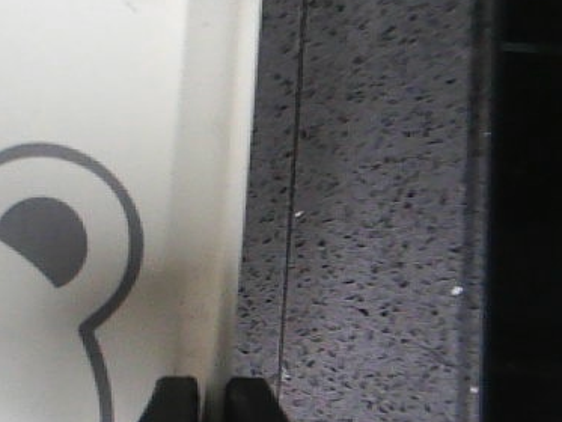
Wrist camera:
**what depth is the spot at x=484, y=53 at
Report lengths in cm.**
24.5 centimeters.

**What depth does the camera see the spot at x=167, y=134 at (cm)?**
13.9 centimeters.

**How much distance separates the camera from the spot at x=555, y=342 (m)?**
0.228 meters.

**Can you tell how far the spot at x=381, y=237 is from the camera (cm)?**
23.5 centimeters.

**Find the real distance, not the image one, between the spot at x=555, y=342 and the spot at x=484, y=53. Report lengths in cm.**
9.1 centimeters.

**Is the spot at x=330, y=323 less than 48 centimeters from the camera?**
Yes.

